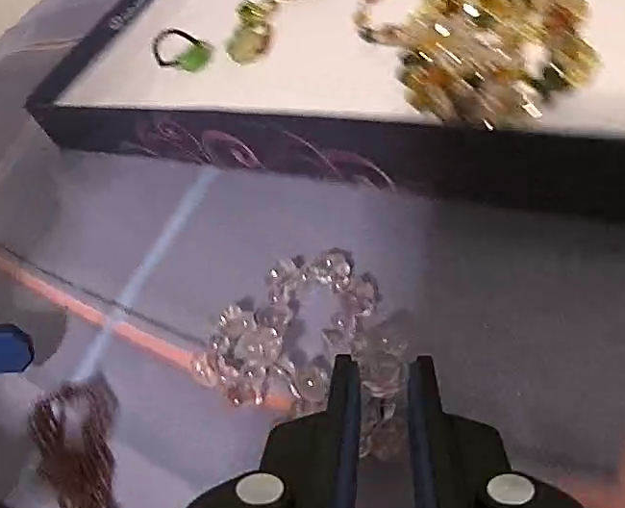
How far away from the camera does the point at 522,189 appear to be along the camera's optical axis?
5.58 inches

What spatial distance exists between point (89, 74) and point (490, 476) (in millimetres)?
286

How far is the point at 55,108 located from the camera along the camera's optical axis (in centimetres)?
24.5

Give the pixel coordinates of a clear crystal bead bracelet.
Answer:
(300,337)

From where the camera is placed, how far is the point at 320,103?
0.212 m

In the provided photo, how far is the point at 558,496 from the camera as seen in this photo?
7.6cm

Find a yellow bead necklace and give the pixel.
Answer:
(489, 45)

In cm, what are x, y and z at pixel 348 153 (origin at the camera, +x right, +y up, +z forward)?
(1.0, 2.9, 16.6)

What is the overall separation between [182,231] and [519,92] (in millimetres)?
121

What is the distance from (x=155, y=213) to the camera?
0.217 m

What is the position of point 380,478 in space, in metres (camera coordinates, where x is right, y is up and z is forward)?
(0.014, -0.050, 0.124)

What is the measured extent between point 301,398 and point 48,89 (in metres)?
0.222

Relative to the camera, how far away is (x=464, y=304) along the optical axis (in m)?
0.142

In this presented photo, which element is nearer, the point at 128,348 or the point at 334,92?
the point at 128,348

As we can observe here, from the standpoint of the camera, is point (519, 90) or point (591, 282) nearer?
point (591, 282)

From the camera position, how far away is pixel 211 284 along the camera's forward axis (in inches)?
7.21

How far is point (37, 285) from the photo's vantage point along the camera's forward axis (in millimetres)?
224

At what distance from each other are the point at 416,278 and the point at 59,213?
172mm

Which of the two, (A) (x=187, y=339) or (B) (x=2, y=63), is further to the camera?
(B) (x=2, y=63)
